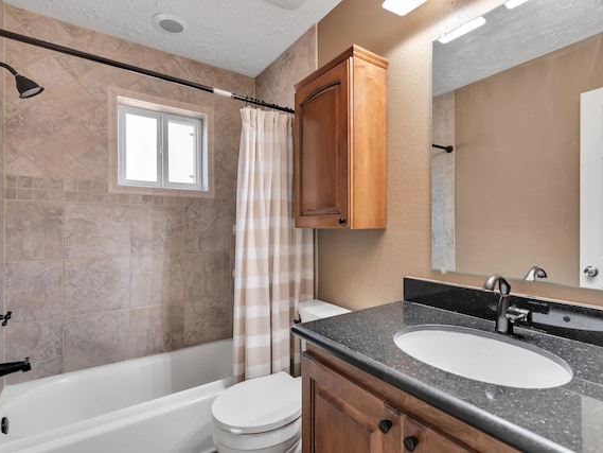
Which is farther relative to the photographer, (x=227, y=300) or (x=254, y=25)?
(x=227, y=300)

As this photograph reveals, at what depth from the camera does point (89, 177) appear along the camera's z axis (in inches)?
79.7

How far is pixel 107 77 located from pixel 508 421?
8.52 ft

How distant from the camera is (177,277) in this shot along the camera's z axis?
230cm

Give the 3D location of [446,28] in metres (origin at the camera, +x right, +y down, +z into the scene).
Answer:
(0.60, -0.81, 1.23)

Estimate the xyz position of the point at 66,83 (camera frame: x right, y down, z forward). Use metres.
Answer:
(-1.45, -0.88, 1.96)

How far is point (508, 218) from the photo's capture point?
41.2 inches

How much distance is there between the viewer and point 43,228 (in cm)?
190

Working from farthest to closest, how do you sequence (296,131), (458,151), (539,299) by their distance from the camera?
1. (296,131)
2. (458,151)
3. (539,299)

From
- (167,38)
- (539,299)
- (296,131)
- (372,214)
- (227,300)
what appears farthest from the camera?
(227,300)

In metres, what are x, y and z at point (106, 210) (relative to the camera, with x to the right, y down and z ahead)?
(-1.27, -0.10, 2.07)

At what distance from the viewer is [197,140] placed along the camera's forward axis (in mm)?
2461

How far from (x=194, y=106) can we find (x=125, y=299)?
1.47 metres

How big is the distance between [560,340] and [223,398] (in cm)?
133

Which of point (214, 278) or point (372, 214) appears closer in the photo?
point (372, 214)

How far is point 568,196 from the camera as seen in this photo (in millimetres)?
891

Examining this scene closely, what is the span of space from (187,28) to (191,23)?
6 cm

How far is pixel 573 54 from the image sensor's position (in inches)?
35.0

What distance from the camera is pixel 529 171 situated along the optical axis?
0.99 metres

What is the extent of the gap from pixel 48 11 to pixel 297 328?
2.34 m

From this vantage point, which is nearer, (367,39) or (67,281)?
(367,39)

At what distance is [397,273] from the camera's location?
144 centimetres

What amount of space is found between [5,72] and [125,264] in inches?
49.7
